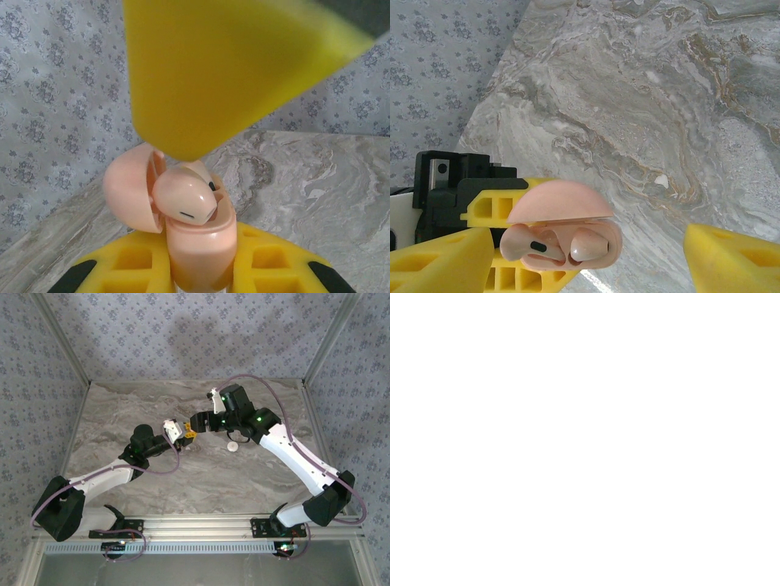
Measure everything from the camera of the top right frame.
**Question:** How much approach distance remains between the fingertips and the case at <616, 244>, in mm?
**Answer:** Measured along the approach axis, the fingertips are short of the case at <616, 244> by 6 mm.

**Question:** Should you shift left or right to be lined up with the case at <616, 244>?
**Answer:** To line up with the case at <616, 244>, the gripper must shift right.

